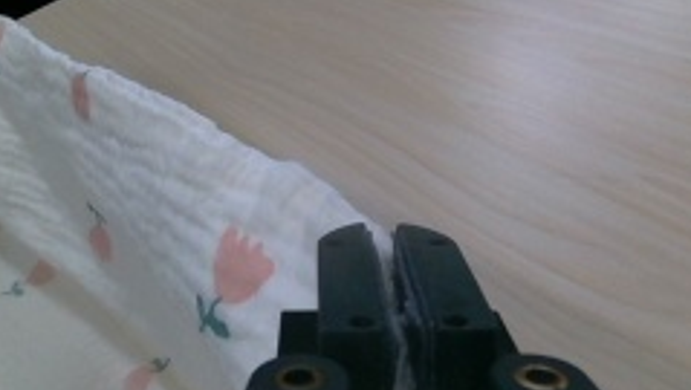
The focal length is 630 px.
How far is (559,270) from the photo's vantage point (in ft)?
0.83

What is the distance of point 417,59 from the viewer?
388 mm

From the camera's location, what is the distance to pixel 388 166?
1.053 ft

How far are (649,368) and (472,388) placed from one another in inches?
6.74

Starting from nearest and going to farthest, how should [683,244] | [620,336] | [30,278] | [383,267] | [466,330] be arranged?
1. [466,330]
2. [383,267]
3. [620,336]
4. [683,244]
5. [30,278]

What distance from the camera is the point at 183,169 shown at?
17.0 centimetres

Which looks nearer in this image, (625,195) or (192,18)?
(625,195)

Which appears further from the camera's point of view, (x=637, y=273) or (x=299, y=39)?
(x=299, y=39)

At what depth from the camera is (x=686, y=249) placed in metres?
0.25

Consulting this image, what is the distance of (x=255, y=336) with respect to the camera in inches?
4.83

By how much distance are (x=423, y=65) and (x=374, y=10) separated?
0.08m

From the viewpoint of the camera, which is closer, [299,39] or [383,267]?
[383,267]

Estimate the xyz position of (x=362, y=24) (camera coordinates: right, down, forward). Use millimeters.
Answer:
(11, -114, 433)

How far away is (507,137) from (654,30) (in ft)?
0.40

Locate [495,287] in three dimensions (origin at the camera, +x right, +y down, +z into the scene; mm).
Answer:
(60, 37, 253)

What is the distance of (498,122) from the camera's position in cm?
33.0

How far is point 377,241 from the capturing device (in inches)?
4.14

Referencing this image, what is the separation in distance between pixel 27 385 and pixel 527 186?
0.24 metres

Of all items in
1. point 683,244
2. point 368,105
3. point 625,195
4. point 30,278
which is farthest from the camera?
point 368,105

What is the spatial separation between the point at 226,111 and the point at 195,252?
0.24 m

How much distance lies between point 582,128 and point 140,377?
0.24 metres

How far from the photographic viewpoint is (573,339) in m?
0.23

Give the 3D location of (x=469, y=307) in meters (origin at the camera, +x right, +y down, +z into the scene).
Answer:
(0.016, 0.015, 0.081)
